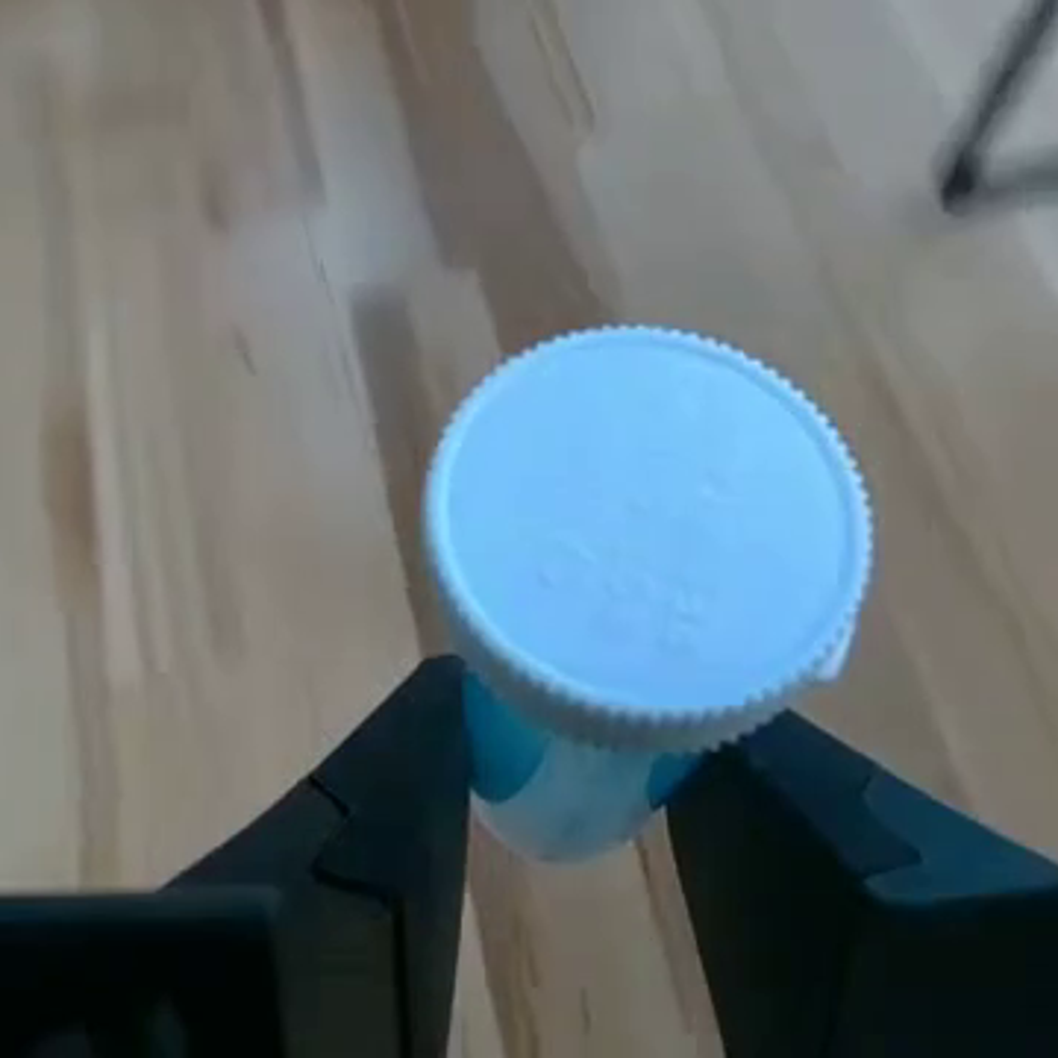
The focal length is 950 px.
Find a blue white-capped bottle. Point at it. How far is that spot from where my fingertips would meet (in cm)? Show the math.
Where the fingertips would meet: at (571, 695), depth: about 10.9 cm
Blue white-capped bottle: at (648, 518), depth: about 5.6 cm
Forward = object depth - fingertip depth = 5.6 - 10.9 = -5.3 cm
Right of the fingertips: about -0.1 cm
Down from the fingertips: about -1.9 cm
Total distance = sqrt(forward^2 + right^2 + down^2) = sqrt((-5.3)^2 + (-0.1)^2 + (-1.9)^2) = 5.6 cm
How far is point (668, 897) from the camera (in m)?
0.24
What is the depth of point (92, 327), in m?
0.31
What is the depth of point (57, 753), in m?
0.26
